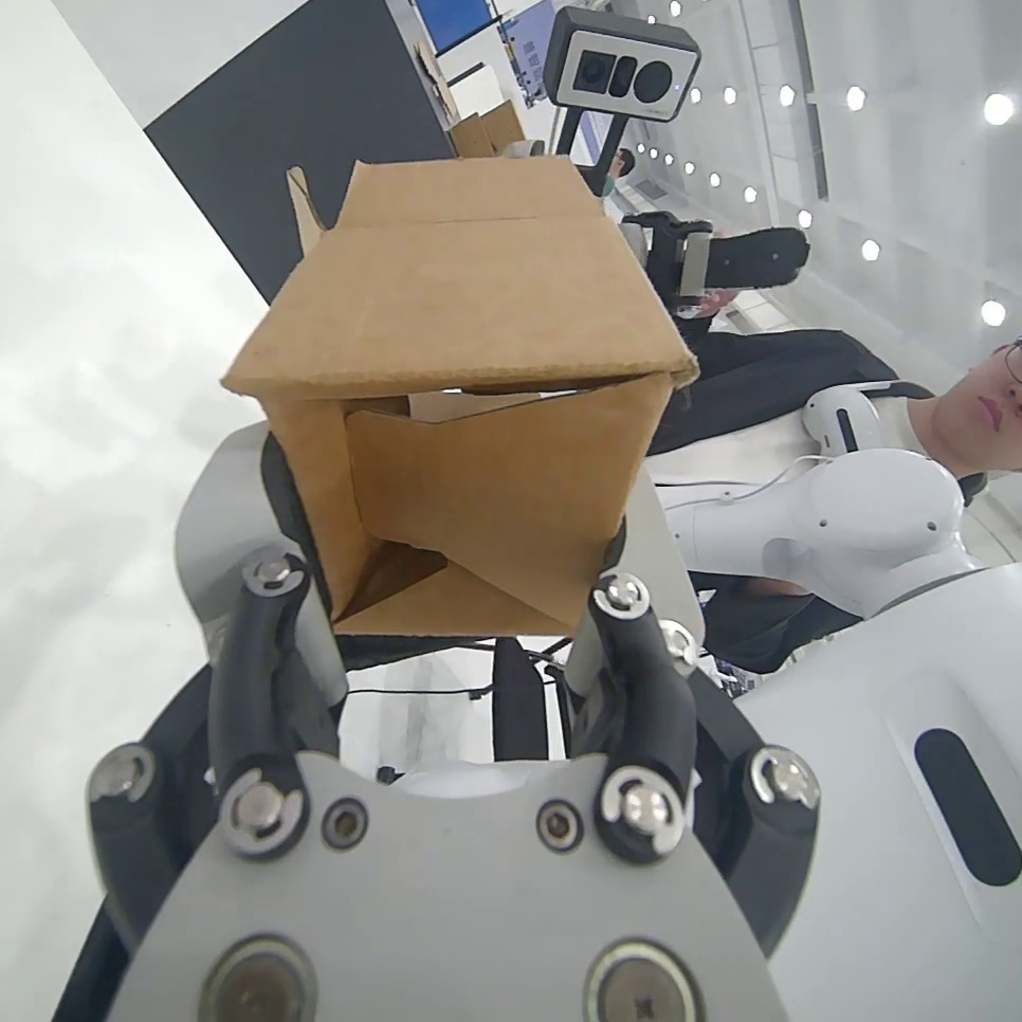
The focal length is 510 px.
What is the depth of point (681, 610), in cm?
9.0
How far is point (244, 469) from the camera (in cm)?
10.0
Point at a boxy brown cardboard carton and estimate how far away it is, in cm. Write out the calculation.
Position in the image: (476, 508)
Edge pixels: (269, 310), (632, 481)
Size in the image = √((632 − 269)² + (481 − 310)²) = 401 px
Physical size ≈ 7.7 cm
Depth = focal length × physical size ÷ size in the image = 510 × 7.7 ÷ 401 = 9.8 cm
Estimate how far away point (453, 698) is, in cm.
213.8
